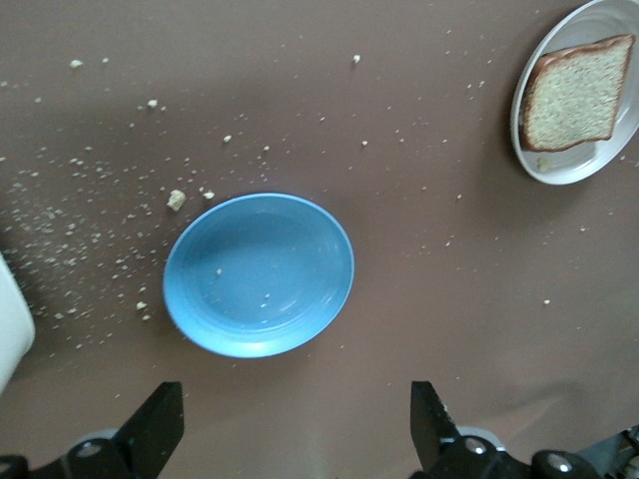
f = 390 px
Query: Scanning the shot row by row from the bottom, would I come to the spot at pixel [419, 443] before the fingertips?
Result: Yes.
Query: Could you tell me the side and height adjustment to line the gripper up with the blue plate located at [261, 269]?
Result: To point right at the blue plate located at [261, 269], I need to shift 2.2 inches left and 0.5 inches up.
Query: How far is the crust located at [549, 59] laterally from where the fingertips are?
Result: With respect to the gripper tips, the lateral displacement of the crust located at [549, 59] is 9.7 inches right.
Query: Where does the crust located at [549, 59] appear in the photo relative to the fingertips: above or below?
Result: In the photo, the crust located at [549, 59] is above the fingertips.
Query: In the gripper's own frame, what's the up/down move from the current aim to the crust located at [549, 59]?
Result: On the wrist cam picture, the crust located at [549, 59] is away from where the fingers aim, vertically, by 9.2 inches up.
